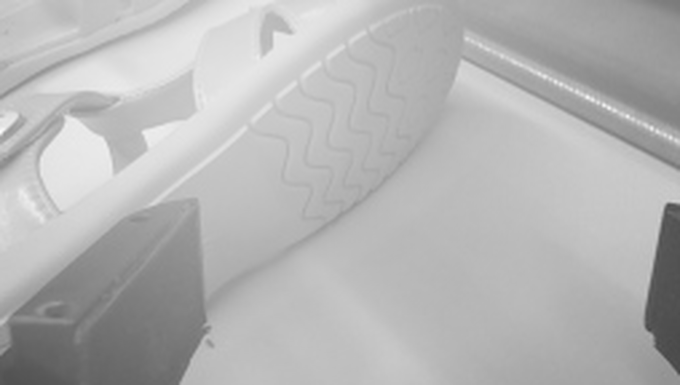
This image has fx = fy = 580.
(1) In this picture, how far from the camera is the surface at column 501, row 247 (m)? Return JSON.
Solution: {"estimate_m": 0.169}
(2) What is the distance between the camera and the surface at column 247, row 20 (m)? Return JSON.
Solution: {"estimate_m": 0.146}
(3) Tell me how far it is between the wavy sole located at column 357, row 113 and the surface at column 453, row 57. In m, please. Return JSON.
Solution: {"estimate_m": 0.046}
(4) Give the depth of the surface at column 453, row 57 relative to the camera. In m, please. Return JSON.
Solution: {"estimate_m": 0.180}
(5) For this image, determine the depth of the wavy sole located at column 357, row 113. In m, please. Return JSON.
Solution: {"estimate_m": 0.153}
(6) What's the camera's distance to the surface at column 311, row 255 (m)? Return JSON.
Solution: {"estimate_m": 0.180}
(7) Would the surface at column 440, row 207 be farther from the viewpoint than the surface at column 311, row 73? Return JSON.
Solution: {"estimate": true}
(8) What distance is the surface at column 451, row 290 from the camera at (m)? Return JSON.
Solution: {"estimate_m": 0.163}
